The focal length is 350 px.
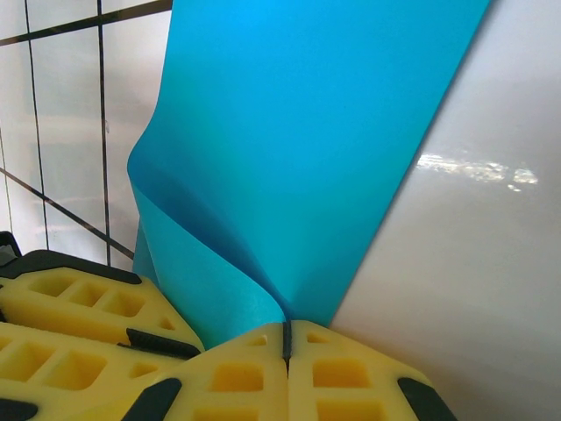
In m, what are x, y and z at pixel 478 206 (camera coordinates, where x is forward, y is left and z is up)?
(0.063, -0.036, 0.001)

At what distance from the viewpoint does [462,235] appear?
0.07 m

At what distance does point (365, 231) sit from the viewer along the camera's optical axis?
7.8 cm

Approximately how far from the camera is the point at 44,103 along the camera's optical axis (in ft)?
0.68

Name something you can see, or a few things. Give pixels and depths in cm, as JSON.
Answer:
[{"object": "paper", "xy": [298, 148], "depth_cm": 8.6}]

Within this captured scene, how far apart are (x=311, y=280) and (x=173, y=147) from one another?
0.224 ft

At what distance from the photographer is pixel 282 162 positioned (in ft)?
0.30

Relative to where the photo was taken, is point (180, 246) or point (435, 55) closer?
point (435, 55)

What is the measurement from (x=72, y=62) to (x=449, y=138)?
7.24 inches

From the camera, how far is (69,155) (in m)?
0.19

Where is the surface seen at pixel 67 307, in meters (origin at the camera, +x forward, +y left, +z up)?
(0.099, 0.061, -0.027)

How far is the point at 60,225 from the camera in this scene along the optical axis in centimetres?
22.0

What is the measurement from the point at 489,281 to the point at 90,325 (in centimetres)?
10.0

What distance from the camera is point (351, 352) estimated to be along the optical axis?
0.07 metres

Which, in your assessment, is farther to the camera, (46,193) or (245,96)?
(46,193)

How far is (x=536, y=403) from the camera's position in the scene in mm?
62

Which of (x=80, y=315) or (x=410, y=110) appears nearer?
(x=410, y=110)
